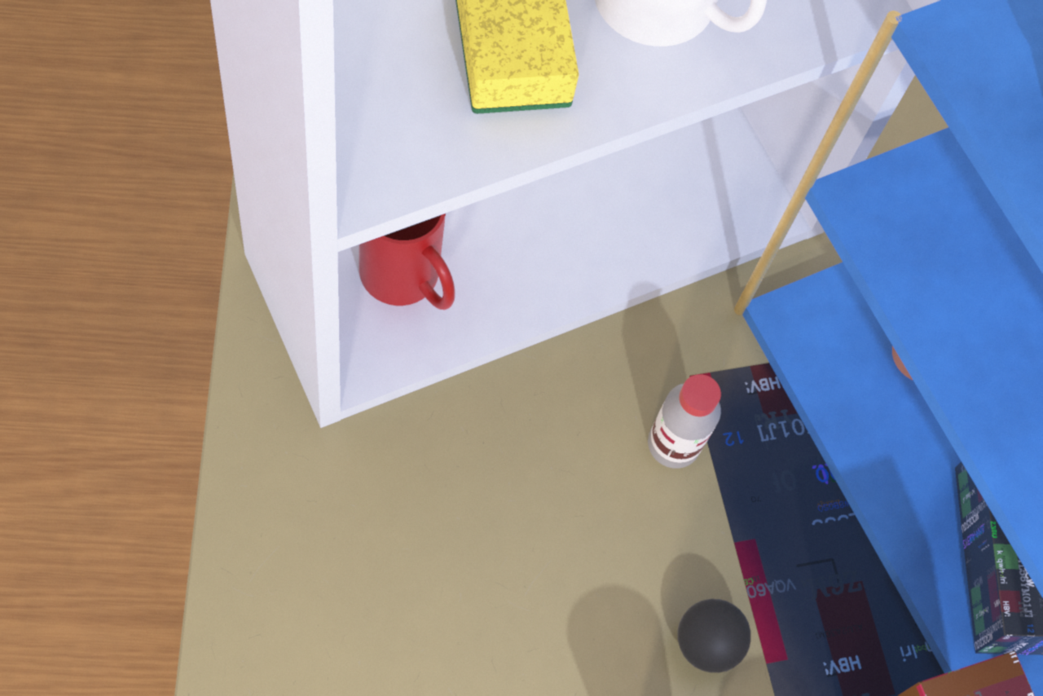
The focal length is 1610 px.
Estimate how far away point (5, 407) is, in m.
2.28
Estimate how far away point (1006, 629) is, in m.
1.22
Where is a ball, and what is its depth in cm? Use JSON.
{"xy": [714, 636], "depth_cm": 122.2}
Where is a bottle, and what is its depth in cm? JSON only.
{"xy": [685, 421], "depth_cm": 125.2}
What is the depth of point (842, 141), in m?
1.30
